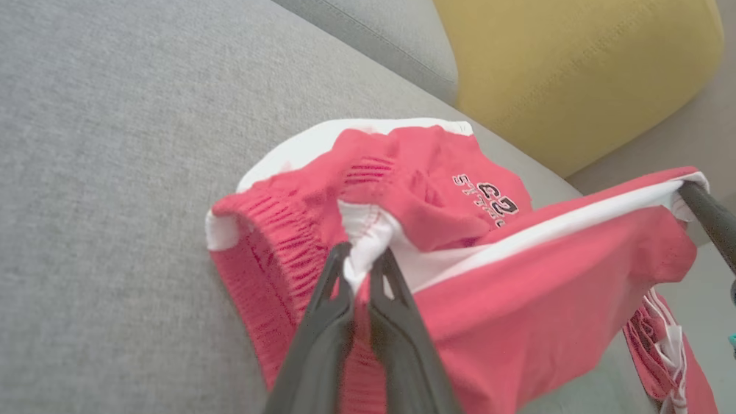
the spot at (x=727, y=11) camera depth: 25.9 inches
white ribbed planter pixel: No white ribbed planter in this image
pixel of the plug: No plug visible
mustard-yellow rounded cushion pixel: (x=566, y=37)
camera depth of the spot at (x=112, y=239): 4.9 inches
